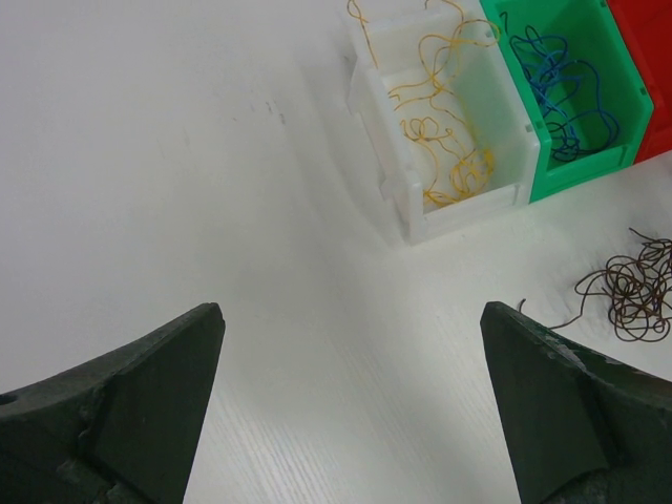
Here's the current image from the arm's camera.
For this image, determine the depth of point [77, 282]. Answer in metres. 0.383 m.
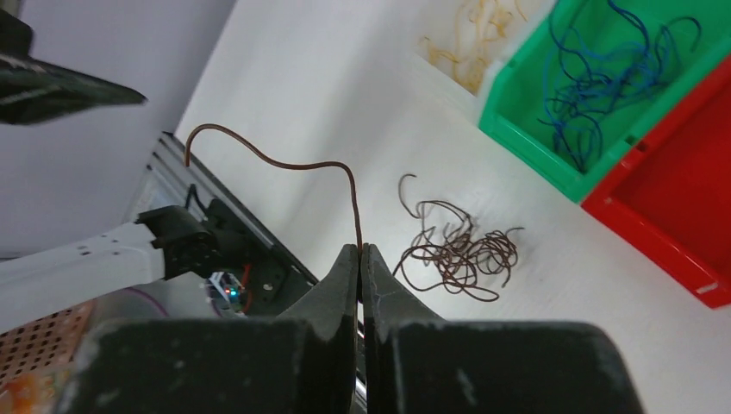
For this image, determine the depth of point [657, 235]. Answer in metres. 0.288 m.
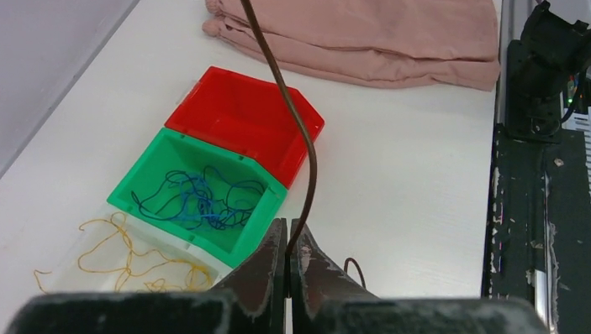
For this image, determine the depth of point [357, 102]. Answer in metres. 0.571 m.
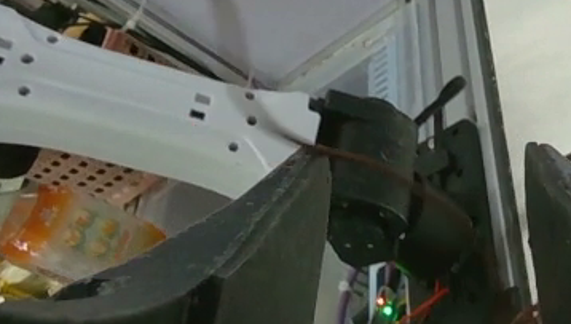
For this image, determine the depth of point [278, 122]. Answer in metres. 0.405 m.
